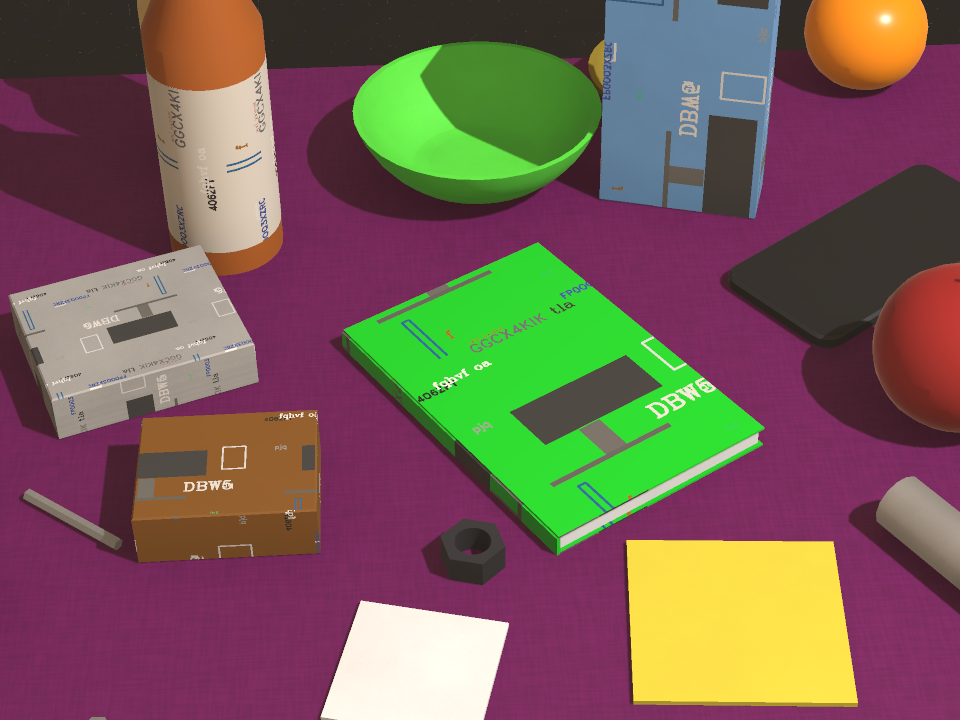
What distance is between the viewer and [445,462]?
37.08 inches

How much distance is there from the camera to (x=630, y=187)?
3.571 feet

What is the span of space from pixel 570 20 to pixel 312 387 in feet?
1.623

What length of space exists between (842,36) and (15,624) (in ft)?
1.884

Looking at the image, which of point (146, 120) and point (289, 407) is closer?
point (289, 407)

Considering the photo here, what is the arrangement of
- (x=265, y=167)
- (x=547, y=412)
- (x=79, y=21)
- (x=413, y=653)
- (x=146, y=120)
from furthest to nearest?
1. (x=79, y=21)
2. (x=146, y=120)
3. (x=265, y=167)
4. (x=547, y=412)
5. (x=413, y=653)

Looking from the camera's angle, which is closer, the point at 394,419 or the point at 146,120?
the point at 394,419

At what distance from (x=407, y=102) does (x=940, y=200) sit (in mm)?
302

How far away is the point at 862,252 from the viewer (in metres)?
1.047

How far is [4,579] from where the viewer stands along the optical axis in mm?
888

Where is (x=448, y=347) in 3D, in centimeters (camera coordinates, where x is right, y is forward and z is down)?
(-1.6, 98.8, -0.6)

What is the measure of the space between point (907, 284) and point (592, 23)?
509mm

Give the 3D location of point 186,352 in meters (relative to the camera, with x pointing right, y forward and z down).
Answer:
(-0.142, 0.965, -0.004)

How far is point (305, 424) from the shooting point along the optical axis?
922 millimetres

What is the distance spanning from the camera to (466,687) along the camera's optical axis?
0.835 meters

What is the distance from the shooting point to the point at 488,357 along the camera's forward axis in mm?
982

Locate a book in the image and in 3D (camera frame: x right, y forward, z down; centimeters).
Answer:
(551,395), at (3.4, 96.0, 1.7)

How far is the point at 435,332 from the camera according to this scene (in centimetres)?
99.7
